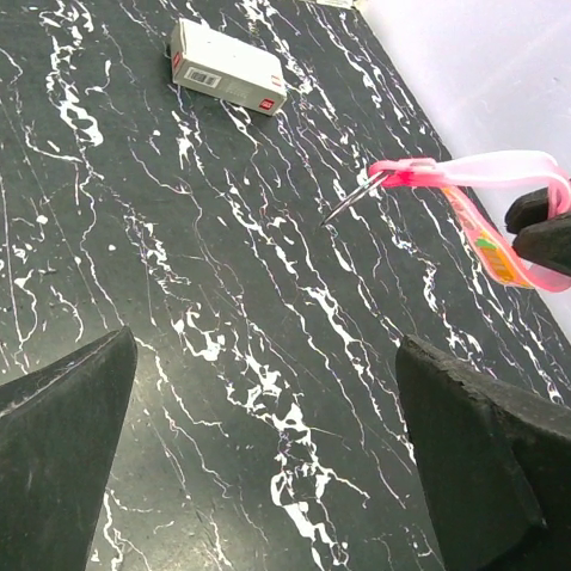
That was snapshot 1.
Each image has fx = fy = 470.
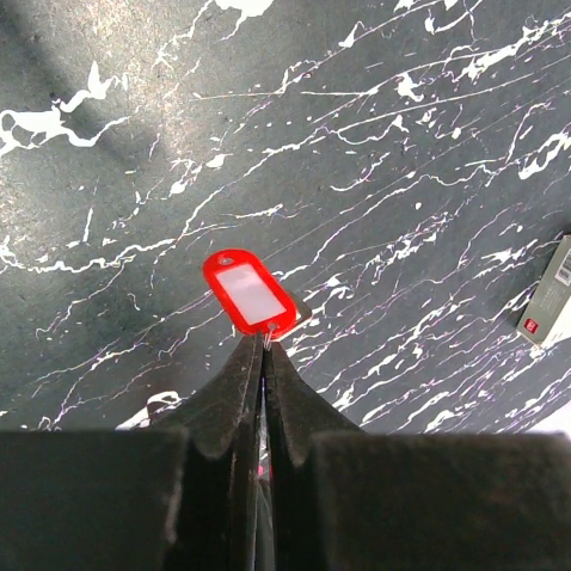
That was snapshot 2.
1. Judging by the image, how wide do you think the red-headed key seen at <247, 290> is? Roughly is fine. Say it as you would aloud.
two centimetres
